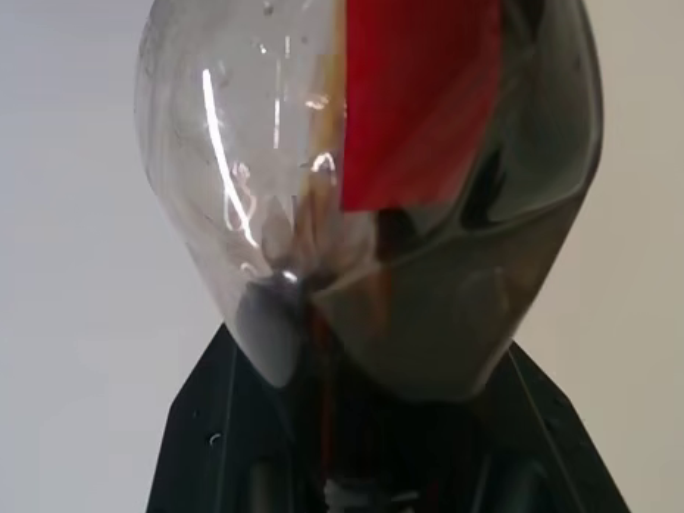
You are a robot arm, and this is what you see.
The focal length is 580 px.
What's the distance to the spot at <253, 456> from the camera position? Measure in millimetres. Answer: 65 millimeters
Please determine how far apart the spot at <559, 440> and the spot at <253, 456> are. Measure in millimetres. Answer: 35 millimeters
What's the depth to the spot at <559, 440>? Measure in millimetres. Answer: 69 millimeters
Find the distance between the spot at <518, 409> and the camera. Measure in millimetres. Answer: 73 millimeters
the camera and the spot at <162, 482> more than 110 millimeters apart? Answer yes or no. Answer: No
The spot at <565, 504> is how far from the camera? Measure in millimetres. Answer: 63 millimeters
